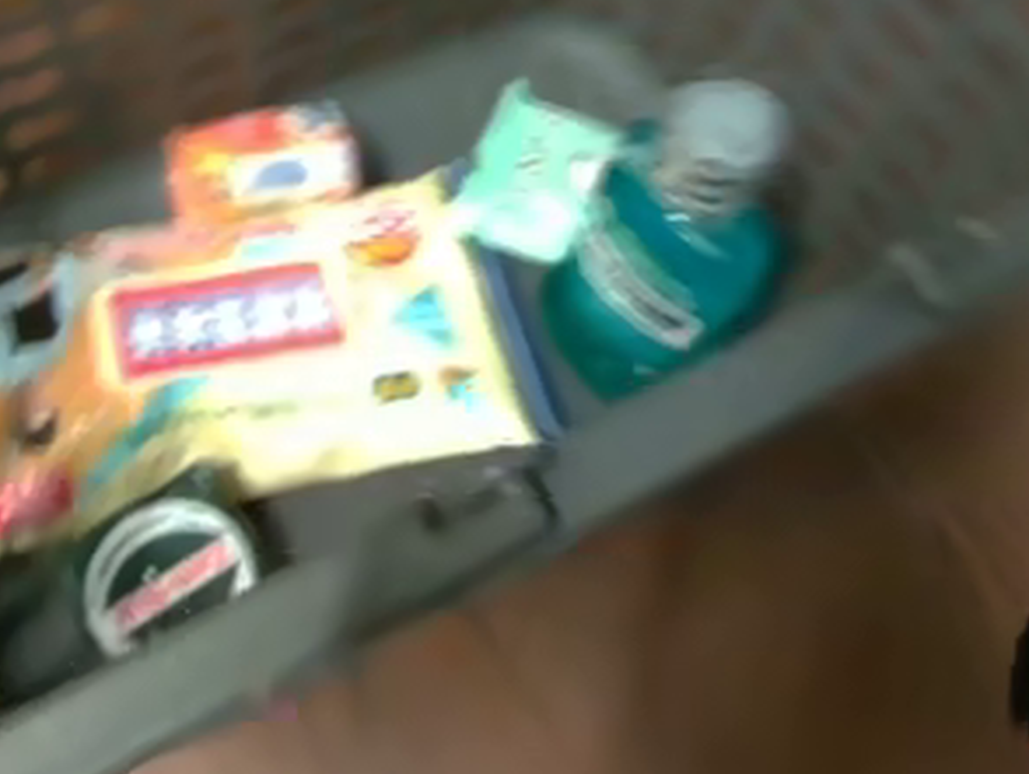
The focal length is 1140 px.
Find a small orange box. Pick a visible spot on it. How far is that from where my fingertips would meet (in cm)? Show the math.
Where the fingertips would meet: at (463, 635), depth ≈ 9.5 cm
Small orange box: at (264, 159), depth ≈ 46.2 cm
Ahead = object depth - fingertip depth = 46.2 - 9.5 = 36.7 cm
Right of the fingertips ≈ -8.5 cm
Down from the fingertips ≈ -6.3 cm
Distance = √(ahead² + right² + down²) = √(36.7² + (-8.5)² + (-6.3)²) = 38.2 cm
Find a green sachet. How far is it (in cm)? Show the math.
Position in the image: (537, 159)
Opposite edges: (501, 250), (566, 111)
Span in the image = √((566 - 501)² + (250 - 111)²) = 153 px
True span ≈ 7.0 cm
Distance = focal length × true span / span in the image = 1140 × 7.0 / 153 = 52.2 cm
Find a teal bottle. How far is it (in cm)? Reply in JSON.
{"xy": [670, 250], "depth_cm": 36.5}
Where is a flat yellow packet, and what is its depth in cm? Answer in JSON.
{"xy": [236, 362], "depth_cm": 41.8}
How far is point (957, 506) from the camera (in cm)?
49.0
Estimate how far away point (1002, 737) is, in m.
0.443
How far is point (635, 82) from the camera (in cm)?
55.4
